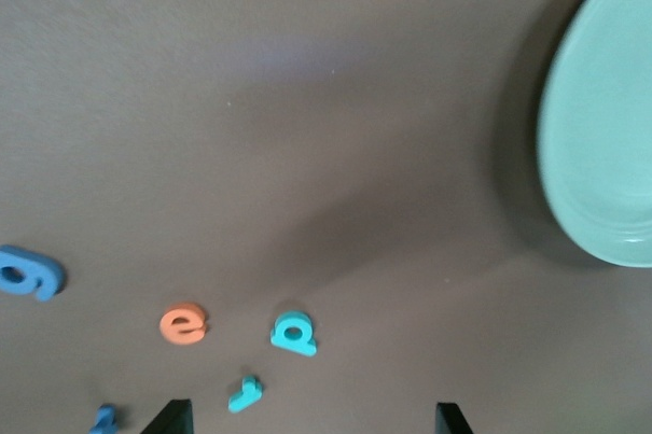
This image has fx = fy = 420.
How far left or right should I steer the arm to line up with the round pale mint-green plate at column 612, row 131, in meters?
Just about 0.169 m to the right.
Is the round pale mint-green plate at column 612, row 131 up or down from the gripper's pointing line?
Shift up.
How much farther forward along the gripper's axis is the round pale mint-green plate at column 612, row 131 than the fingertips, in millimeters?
That'd be 93 mm.
